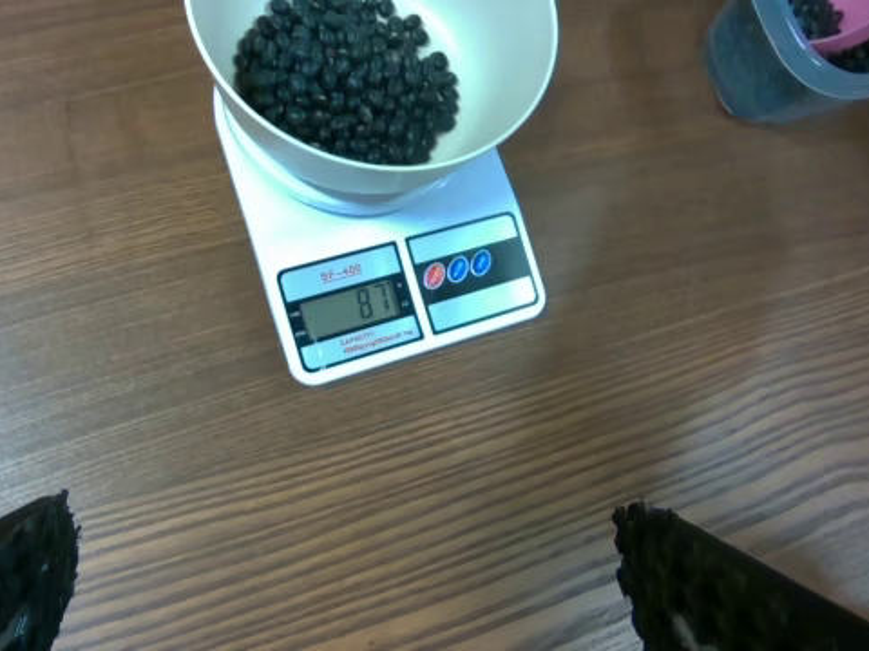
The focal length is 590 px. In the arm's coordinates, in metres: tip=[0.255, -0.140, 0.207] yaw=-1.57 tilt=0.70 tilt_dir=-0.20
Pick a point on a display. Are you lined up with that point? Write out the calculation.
Display: pixel (350, 310)
Spot straight below the gripper: (291, 484)
Gap right in the image ≈ 0.027 m
Gap up in the image ≈ 0.090 m
Image right, in the arm's axes = (cos(yaw), sin(yaw)) = (cos(-1.57), sin(-1.57)) = (0.001, -1.000)
Image up, in the arm's axes = (-sin(yaw), cos(yaw)) = (1.000, 0.001)
Move = gap right * image right + gap up * image up = 0.027 * (0.001, -1.000) + 0.090 * (1.000, 0.001) = (0.090, -0.027) m
Target = tip + move = (0.255, -0.140) + (0.090, -0.027) = (0.345, -0.167) m
Length of the move = sqrt(0.090^2 + (-0.027)^2) = 0.094 m
Lined up (within 0.02 m)? 0.094 >= 0.02, so no
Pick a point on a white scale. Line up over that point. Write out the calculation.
White scale: pixel (402, 273)
Spot straight below the gripper: (291, 484)
Gap right in the image ≈ 0.056 m
Gap up in the image ≈ 0.112 m
Image right, in the arm's axes = (cos(yaw), sin(yaw)) = (cos(-1.57), sin(-1.57)) = (0.001, -1.000)
Image up, in the arm's axes = (-sin(yaw), cos(yaw)) = (1.000, 0.001)
Move = gap right * image right + gap up * image up = 0.056 * (0.001, -1.000) + 0.112 * (1.000, 0.001) = (0.112, -0.056) m
Target = tip + move = (0.255, -0.140) + (0.112, -0.056) = (0.367, -0.196) m
Length of the move = sqrt(0.112^2 + (-0.056)^2) = 0.125 m
Lined up already (within 0.02 m)? 0.125 >= 0.02, so no
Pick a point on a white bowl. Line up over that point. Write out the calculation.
White bowl: pixel (495, 37)
Spot straight below the gripper: (291, 484)
Gap right in the image ≈ 0.095 m
Gap up in the image ≈ 0.227 m
Image right, in the arm's axes = (cos(yaw), sin(yaw)) = (cos(-1.57), sin(-1.57)) = (0.001, -1.000)
Image up, in the arm's axes = (-sin(yaw), cos(yaw)) = (1.000, 0.001)
Move = gap right * image right + gap up * image up = 0.095 * (0.001, -1.000) + 0.227 * (1.000, 0.001) = (0.227, -0.095) m
Target = tip + move = (0.255, -0.140) + (0.227, -0.095) = (0.482, -0.235) m
Length of the move = sqrt(0.227^2 + (-0.095)^2) = 0.246 m
Lined up already (within 0.02 m)? 0.246 >= 0.02, so no
